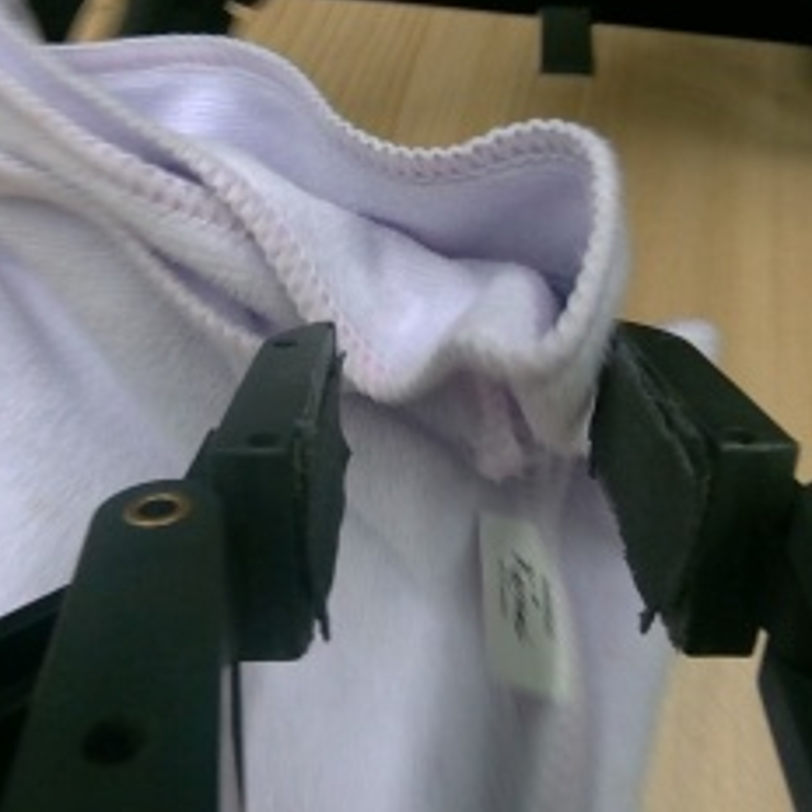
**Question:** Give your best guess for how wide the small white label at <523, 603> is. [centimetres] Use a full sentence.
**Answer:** The width across the small white label at <523, 603> works out to 1.8 cm.

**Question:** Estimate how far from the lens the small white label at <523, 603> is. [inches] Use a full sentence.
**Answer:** The estimated depth of the small white label at <523, 603> from the camera is 6.5 in.

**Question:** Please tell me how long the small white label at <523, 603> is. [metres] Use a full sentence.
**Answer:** The estimate for the length of the small white label at <523, 603> is 0.038 m.

